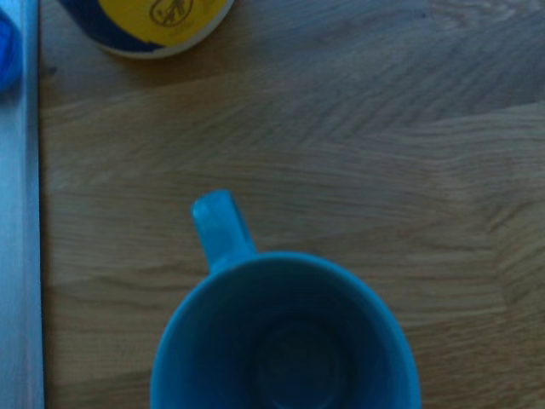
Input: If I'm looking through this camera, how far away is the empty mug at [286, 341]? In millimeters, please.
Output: 251
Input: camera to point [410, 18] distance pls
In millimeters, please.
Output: 295
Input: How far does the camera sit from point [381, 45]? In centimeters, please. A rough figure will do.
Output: 29
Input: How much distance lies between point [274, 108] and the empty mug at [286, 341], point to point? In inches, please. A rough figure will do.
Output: 5
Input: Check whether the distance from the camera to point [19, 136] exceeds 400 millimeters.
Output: no
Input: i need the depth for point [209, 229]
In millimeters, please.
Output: 183
